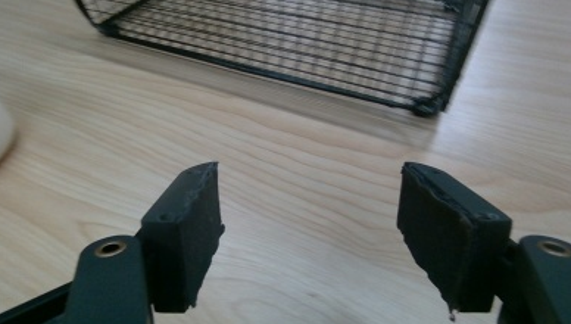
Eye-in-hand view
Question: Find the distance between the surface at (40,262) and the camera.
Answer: 6.2 in

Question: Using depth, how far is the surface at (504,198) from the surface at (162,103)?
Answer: 9.2 in

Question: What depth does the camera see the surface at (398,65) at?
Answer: 10.3 in

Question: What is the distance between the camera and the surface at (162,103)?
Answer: 9.4 in

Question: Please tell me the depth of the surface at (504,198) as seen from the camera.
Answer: 7.0 in

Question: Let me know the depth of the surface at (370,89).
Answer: 9.3 in

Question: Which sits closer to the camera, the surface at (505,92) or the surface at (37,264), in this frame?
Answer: the surface at (37,264)

